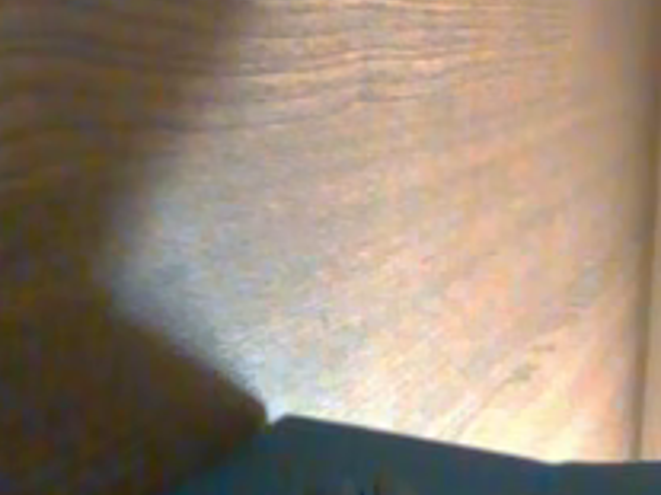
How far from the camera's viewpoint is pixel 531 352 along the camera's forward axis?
1.852 feet

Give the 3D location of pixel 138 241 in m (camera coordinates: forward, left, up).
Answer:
(0.243, 0.044, 0.002)

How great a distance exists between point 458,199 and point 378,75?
0.100 metres

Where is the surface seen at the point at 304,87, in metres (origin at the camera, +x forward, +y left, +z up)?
(0.304, 0.007, 0.047)

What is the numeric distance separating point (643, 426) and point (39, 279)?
837mm

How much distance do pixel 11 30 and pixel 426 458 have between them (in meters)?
0.143

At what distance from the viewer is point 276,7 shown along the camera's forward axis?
0.286 m

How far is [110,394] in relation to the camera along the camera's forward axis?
0.788ft

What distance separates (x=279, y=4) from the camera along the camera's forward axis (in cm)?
28.6

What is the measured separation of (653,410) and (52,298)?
2.735 ft

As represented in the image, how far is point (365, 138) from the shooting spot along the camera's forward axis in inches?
13.66

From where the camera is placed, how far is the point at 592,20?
61.8 cm

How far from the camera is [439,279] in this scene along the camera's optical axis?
42.3 centimetres

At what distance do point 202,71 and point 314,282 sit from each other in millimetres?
90

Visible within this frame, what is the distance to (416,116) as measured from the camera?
38.2cm

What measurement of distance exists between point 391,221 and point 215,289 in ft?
0.375

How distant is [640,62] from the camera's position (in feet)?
2.525

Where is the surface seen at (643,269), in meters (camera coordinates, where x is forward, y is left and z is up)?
(0.876, -0.266, -0.018)
